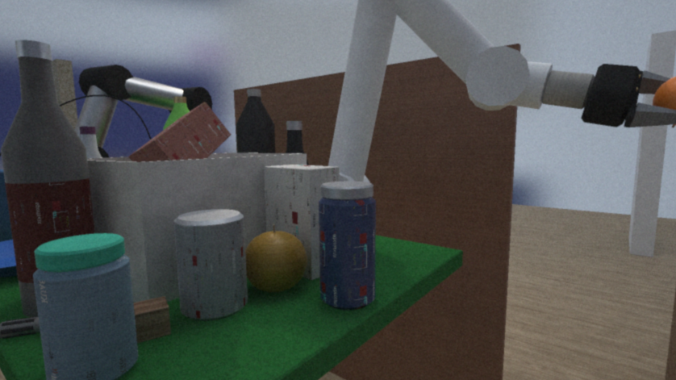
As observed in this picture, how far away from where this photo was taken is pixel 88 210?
0.424 metres

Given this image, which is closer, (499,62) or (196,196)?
(196,196)

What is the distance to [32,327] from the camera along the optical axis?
35.5cm

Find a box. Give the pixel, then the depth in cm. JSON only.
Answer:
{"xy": [185, 138], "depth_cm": 53.5}

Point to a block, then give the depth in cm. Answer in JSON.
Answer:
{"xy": [152, 319], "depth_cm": 34.7}

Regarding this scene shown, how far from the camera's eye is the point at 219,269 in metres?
0.378

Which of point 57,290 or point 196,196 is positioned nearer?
point 57,290

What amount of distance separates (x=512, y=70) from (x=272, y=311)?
0.454 m

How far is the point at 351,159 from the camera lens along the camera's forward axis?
575 mm

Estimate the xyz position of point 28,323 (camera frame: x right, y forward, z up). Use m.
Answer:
(-0.309, 0.356, -0.134)

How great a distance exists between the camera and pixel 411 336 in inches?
40.97

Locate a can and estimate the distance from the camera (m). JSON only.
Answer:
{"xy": [210, 264], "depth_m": 0.374}

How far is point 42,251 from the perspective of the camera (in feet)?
0.853

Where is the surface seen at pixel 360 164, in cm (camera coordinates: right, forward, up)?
(3.6, 58.3, 4.1)

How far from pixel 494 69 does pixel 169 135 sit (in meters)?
0.475

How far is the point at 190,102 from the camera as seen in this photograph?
1017 mm

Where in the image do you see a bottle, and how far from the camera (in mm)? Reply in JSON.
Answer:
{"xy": [43, 169], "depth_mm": 380}

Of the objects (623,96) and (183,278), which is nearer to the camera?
(183,278)

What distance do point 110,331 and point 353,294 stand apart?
22.9 centimetres

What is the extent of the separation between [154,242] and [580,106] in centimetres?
57.7

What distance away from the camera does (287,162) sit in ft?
1.969
